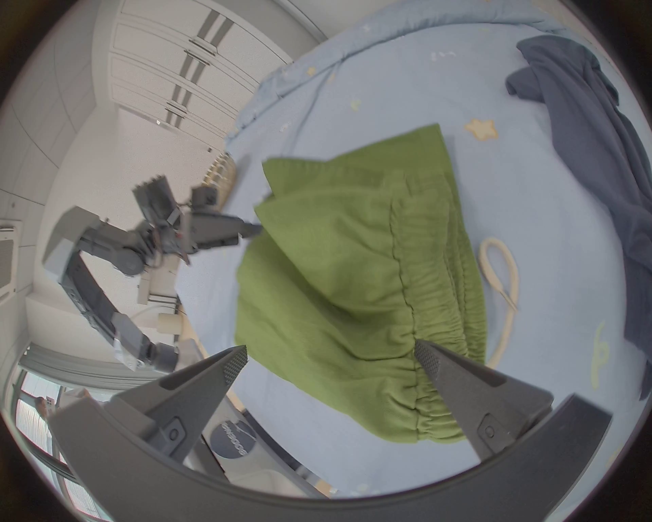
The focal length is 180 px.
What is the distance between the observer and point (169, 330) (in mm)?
2353

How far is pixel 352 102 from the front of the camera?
0.830 feet

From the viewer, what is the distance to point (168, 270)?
90.87 inches

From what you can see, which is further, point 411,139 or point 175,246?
point 175,246

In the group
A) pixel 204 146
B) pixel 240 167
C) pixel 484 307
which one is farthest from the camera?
pixel 204 146

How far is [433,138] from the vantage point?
0.435 feet

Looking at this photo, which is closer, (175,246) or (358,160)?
(358,160)

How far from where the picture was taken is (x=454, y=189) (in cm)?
12.6

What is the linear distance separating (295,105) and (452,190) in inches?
21.03

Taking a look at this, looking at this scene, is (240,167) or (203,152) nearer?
(240,167)

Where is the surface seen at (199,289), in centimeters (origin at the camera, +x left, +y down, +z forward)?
(39.1, 8.8, 47.0)

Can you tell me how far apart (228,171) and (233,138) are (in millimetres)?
711

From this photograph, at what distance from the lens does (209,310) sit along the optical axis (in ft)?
1.25

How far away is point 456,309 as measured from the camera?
10.1 centimetres

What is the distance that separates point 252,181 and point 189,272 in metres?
0.48

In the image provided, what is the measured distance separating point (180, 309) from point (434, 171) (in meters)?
3.78

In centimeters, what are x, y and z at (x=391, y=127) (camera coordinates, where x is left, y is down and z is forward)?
(-8.6, -17.4, 18.7)

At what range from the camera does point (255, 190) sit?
0.38 meters

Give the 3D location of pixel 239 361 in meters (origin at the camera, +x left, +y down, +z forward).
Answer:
(0.047, 0.054, 0.082)

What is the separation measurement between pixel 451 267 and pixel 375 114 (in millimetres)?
244

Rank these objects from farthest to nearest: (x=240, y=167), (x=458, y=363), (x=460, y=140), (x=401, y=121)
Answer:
(x=240, y=167), (x=401, y=121), (x=460, y=140), (x=458, y=363)

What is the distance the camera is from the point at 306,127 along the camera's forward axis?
0.32m

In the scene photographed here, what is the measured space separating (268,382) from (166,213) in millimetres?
281
